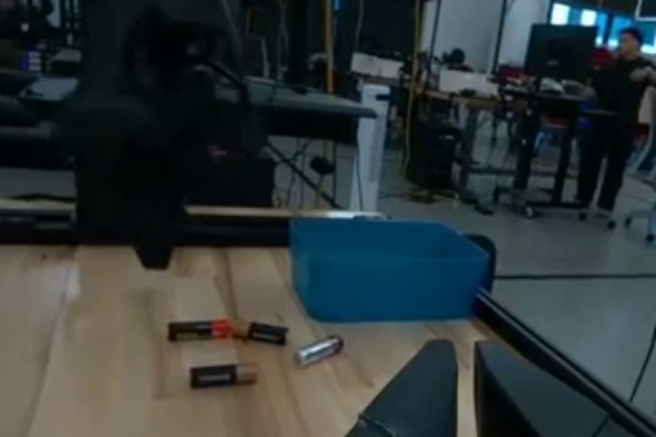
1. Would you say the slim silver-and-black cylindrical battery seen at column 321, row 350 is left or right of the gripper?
I'm going with left.
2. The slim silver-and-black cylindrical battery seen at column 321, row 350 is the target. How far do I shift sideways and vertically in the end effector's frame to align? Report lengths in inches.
Aligning the claw with the slim silver-and-black cylindrical battery seen at column 321, row 350 in the gripper's frame takes 3.0 in left and 7.5 in down.
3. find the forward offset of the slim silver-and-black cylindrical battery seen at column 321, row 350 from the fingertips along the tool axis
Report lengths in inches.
The slim silver-and-black cylindrical battery seen at column 321, row 350: 14.0 in.
